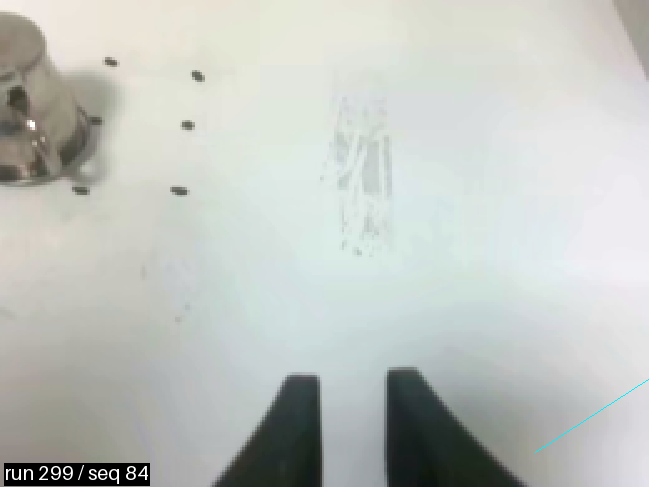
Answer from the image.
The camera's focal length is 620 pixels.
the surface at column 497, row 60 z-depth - 581 millimetres
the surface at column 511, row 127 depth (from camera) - 532 millimetres
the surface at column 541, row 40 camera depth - 605 millimetres
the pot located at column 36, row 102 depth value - 413 millimetres
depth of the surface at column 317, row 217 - 459 millimetres
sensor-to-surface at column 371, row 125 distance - 519 millimetres
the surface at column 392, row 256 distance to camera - 445 millimetres
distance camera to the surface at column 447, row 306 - 425 millimetres
